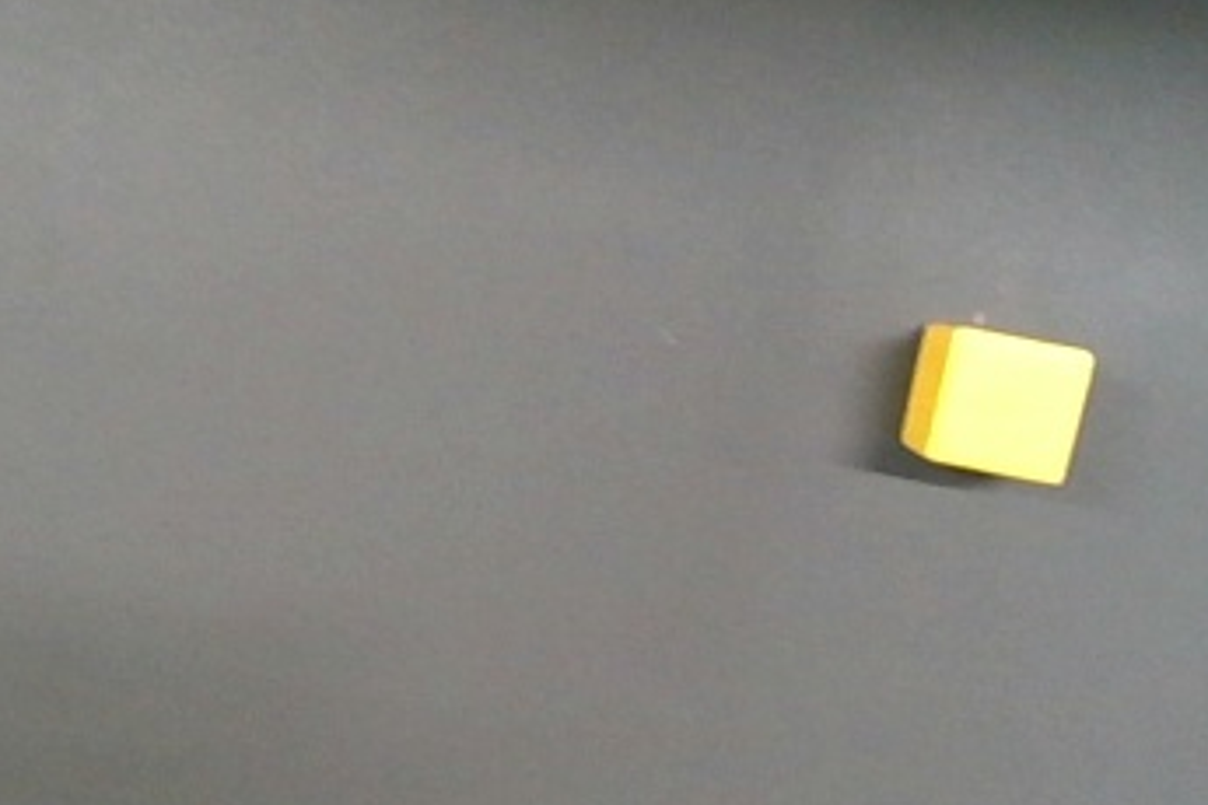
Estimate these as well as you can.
1. The block width in millimeters? A rough figure will do.
Around 63 mm across.
2. Depth to the block, please. Answer in millimeters. A rough figure will do.
It's roughly 487 mm from the lens.
